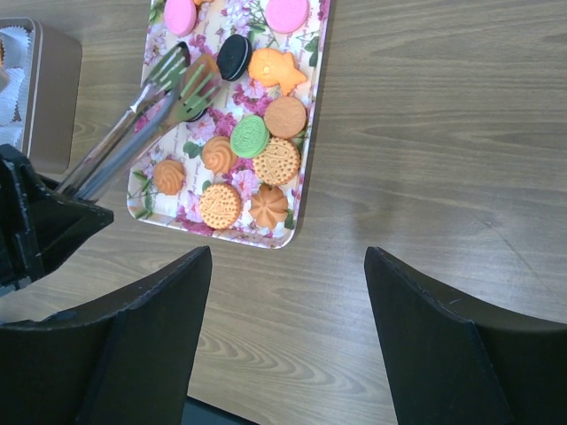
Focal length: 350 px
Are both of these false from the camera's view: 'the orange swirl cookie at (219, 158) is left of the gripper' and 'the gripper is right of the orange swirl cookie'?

No.

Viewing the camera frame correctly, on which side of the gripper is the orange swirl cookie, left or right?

Left.

